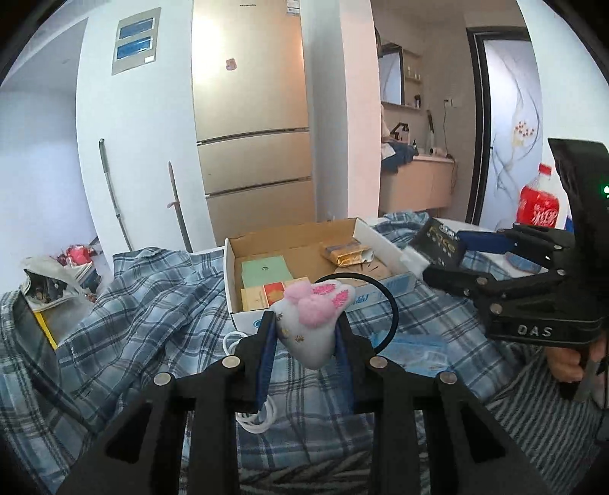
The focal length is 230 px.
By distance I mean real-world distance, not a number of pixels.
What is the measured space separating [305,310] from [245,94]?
1053 millimetres

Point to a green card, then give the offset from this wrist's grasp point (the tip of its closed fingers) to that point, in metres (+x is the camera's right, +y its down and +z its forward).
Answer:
[264, 270], offset (-0.059, -0.014, 0.217)

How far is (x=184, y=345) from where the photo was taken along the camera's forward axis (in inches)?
9.10

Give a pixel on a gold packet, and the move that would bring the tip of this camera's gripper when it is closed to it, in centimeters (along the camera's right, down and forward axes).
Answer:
(344, 255), offset (5.6, -3.7, 19.1)

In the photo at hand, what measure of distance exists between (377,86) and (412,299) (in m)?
1.33

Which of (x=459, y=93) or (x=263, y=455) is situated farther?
(x=459, y=93)

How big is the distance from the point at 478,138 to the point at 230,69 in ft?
6.16

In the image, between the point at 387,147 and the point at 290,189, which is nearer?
the point at 290,189

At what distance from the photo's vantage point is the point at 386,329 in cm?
24.9

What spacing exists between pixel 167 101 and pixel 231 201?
889mm

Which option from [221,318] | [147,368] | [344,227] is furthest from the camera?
[344,227]

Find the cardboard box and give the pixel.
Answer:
[236,289]

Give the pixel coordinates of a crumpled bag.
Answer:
(45,281)

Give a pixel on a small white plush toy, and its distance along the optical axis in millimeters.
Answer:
(308,327), 108 millimeters

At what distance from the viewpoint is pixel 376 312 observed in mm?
275

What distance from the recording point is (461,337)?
0.712 ft

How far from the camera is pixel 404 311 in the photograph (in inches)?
10.67

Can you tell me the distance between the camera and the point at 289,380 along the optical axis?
196mm

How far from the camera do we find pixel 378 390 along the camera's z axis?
2.59 inches

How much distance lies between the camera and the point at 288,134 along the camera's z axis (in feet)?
3.20

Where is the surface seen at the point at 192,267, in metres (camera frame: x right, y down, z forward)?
(-0.201, 0.018, 0.385)

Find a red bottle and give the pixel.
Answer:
(538,205)

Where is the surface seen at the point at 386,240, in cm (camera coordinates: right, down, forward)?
(12.7, -2.6, 34.8)
